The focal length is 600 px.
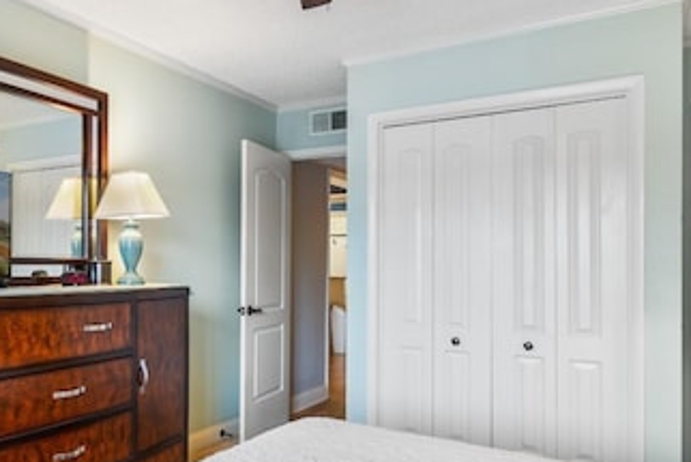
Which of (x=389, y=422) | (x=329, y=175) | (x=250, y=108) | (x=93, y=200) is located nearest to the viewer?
(x=93, y=200)

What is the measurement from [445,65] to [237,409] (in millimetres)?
2648

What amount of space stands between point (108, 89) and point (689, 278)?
344cm

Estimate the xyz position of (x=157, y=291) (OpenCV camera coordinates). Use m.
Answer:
(-0.90, 0.29, 2.73)

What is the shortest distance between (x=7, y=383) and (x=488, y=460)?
1.63 m

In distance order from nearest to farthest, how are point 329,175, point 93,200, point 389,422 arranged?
point 93,200 < point 389,422 < point 329,175

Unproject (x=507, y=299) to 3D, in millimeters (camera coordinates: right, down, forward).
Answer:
(837, 382, 3464)

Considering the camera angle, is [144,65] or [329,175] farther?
[329,175]

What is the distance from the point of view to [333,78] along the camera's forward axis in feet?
13.9

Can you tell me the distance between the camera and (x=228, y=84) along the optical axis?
4240mm

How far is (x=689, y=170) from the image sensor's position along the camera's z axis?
152 inches

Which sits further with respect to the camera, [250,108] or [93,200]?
[250,108]

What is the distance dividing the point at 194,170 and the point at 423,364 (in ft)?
6.26

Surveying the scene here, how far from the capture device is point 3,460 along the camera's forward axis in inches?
75.0

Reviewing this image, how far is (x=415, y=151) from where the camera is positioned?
3.72 meters

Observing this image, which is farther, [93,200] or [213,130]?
[213,130]

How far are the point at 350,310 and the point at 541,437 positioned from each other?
4.05 feet

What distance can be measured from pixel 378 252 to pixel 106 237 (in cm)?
161

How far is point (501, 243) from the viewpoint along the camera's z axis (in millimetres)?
3500

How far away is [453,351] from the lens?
11.7 feet

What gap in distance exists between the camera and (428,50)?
12.2 ft

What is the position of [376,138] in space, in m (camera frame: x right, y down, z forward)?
(0.16, -0.55, 3.80)

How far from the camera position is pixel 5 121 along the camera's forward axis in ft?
8.42
